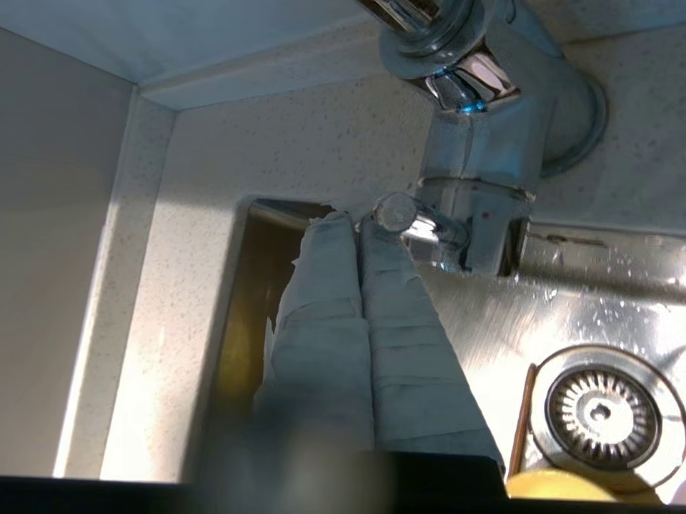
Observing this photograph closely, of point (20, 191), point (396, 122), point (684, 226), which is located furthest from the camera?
point (20, 191)

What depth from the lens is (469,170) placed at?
17.7 centimetres

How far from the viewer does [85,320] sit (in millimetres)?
501

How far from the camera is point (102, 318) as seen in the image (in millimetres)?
504

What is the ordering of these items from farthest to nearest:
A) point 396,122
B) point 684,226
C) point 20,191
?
point 20,191 > point 396,122 > point 684,226

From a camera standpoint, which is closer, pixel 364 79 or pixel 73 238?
pixel 364 79

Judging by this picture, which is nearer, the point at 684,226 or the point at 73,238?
the point at 684,226

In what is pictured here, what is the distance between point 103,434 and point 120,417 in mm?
37

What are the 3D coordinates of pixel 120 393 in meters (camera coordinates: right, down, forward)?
(-0.255, 0.157, 0.510)

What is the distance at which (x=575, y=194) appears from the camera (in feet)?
0.721

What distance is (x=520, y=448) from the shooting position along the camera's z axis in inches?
16.58

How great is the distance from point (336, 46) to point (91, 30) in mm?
235

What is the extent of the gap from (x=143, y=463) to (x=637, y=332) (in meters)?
0.465

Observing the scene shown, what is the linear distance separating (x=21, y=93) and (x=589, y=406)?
0.593 metres

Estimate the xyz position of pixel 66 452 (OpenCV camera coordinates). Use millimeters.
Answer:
(-311, 220, 494)

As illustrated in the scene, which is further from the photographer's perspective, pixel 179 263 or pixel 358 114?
pixel 179 263

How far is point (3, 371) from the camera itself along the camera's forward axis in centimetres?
44.8

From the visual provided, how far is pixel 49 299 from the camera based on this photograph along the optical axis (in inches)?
18.55

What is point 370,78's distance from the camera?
32.1 centimetres

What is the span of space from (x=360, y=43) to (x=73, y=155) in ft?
1.152

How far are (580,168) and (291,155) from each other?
0.711 ft

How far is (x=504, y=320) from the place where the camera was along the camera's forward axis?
0.449 metres

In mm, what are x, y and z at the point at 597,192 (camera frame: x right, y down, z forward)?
(112, -29, 213)
